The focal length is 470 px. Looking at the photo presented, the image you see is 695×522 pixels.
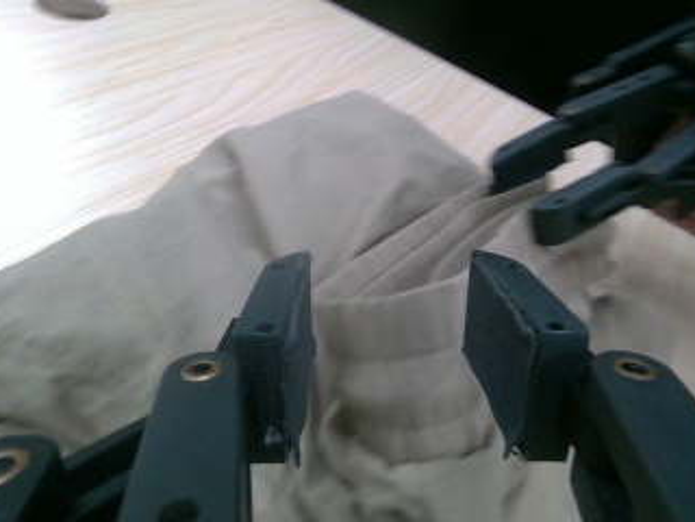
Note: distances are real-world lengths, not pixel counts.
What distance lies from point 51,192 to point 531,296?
238 mm

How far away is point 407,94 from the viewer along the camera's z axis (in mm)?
409

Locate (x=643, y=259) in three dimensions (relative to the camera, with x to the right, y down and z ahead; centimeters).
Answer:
(20.8, -0.1, 33.0)

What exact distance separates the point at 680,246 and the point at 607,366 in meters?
0.359

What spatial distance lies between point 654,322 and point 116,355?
29.5 centimetres

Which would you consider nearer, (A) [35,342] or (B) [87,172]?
(A) [35,342]

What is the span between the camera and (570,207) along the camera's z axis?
178 millimetres

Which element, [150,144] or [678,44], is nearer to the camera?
[678,44]

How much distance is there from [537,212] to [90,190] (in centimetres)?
21.5

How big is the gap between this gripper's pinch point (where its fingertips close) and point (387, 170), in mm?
139

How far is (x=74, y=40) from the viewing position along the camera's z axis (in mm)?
332

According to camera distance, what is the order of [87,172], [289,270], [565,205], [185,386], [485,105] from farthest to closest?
[485,105] > [87,172] > [565,205] > [289,270] > [185,386]

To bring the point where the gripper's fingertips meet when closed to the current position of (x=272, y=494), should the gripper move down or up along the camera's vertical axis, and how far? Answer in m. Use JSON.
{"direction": "down", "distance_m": 0.064}

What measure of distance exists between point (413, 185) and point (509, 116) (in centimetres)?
25.6

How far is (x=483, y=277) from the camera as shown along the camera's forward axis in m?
0.093

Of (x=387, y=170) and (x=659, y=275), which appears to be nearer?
(x=387, y=170)

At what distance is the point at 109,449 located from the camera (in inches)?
2.53

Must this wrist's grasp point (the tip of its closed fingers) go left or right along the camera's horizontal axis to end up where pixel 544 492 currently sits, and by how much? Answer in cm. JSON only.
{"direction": "right", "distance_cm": 6.5}

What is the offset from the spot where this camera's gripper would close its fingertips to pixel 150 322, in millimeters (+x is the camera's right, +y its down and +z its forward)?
(-80, 15, 56)

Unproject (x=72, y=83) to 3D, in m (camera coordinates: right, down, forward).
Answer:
(-0.175, -0.113, 0.298)

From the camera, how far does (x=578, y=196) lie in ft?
0.587

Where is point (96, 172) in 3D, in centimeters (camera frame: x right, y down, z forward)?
(-13.4, -4.7, 25.0)

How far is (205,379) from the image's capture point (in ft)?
0.217

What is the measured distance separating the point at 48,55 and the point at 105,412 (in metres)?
0.280

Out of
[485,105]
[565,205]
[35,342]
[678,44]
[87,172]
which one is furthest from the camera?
[485,105]

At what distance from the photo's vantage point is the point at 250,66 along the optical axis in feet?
1.224

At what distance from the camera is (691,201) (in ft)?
0.593
